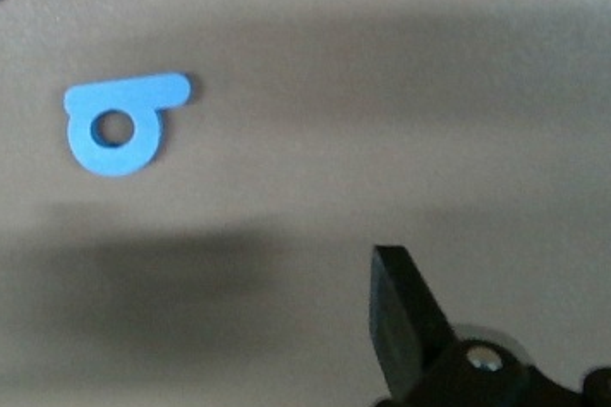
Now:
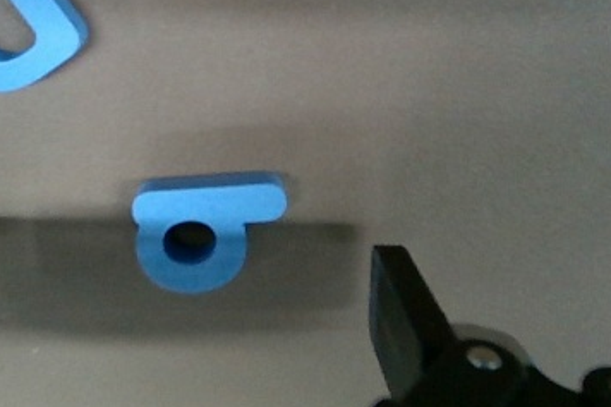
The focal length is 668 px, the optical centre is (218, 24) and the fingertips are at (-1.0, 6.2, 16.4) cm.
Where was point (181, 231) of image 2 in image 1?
[105, 120]
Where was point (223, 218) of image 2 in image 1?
[139, 106]
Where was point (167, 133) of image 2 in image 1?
[93, 40]
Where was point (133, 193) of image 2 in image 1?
[64, 88]
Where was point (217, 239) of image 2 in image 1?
[135, 125]
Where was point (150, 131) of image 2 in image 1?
[79, 39]
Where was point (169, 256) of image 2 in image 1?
[95, 142]
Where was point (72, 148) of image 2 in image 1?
[16, 57]
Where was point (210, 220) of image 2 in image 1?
[128, 108]
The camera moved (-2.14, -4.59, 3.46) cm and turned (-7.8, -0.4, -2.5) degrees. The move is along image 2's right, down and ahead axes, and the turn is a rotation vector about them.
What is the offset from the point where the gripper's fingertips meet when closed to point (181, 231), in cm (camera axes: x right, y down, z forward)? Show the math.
Same point in image 1: (105, 120)
Lens distortion: small
Corrected for the turn = (105, 120) rotated by (7.8, 0.4, 2.5) degrees = (109, 24)
Disparity in y = 24 - 231 = -207 px
Pixels from centre = 24 - 24 = 0 px
Depth = (focal length × move down - pixels from centre × move ahead) / disparity = (668 × (-4.59) - 0 × 3.46) / (-207) = (-3066.12 - 0) / (-207) = -3066.12 / (-207) = 14.8 cm
Right of the camera = (x - centre x) × depth / focal length = (181 - 218) × 14.8 / 668 = -0.8 cm
Down from the camera = (y - centre y) × depth / focal length = (231 - 24) × 14.8 / 668 = 4.6 cm
Offset = (right, down, depth) - fingertips = (-0.8, 4.6, 14.8) - (-1.0, 6.2, 16.4) = (0.2, -1.6, -1.6) cm
If I closed now, would that point be between the fingertips? maybe
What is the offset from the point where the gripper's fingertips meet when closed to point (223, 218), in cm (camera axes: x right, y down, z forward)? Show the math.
Same point in image 1: (139, 106)
Lens distortion: small
Corrected for the turn = (139, 106) rotated by (7.8, 0.4, 2.5) degrees = (143, 11)
Disparity in y = 11 - 218 = -207 px
Pixels from centre = 11 - 24 = -13 px
Depth = (focal length × move down - pixels from centre × move ahead) / disparity = (668 × (-4.59) - (-13) × 3.46) / (-207) = (-3066.12 - (-44.98)) / (-207) = -3021.14 / (-207) = 14.6 cm
Right of the camera = (x - centre x) × depth / focal length = (223 - 218) × 14.6 / 668 = 0.1 cm
Down from the camera = (y - centre y) × depth / focal length = (218 - 24) × 14.6 / 668 = 4.2 cm
Offset = (right, down, depth) - fingertips = (0.1, 4.2, 14.6) - (-1.0, 6.2, 16.4) = (1.1, -2.0, -1.8) cm
If I closed now, would that point be between the fingertips? no
